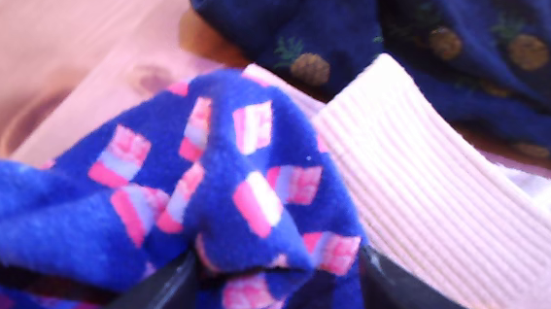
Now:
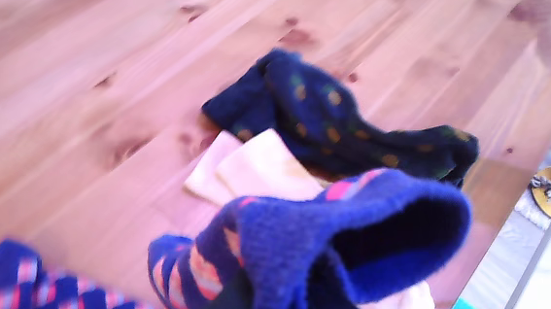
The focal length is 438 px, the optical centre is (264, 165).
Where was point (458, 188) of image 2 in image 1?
out of view
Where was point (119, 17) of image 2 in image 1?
out of view
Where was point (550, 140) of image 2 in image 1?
out of view
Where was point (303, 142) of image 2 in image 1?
[445, 73]
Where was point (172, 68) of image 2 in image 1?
out of view
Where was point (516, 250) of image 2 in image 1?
hidden
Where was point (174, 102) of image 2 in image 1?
out of view
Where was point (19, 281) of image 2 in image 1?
out of view
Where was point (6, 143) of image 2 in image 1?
out of view
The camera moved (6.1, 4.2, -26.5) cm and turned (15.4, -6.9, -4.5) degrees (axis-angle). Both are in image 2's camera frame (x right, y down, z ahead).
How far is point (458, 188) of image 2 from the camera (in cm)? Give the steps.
Match in image 1: out of view, so can't triangulate
Depth ≈ 44.9 cm
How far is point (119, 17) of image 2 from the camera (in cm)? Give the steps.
Match in image 1: out of view, so can't triangulate
Depth ≈ 52.6 cm
